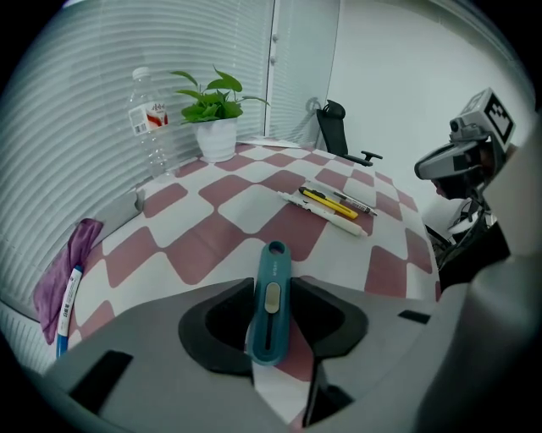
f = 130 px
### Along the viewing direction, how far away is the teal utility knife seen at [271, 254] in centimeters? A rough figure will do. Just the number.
11

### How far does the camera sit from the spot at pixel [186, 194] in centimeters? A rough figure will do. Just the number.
20

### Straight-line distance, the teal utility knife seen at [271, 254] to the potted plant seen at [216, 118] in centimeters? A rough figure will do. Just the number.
27

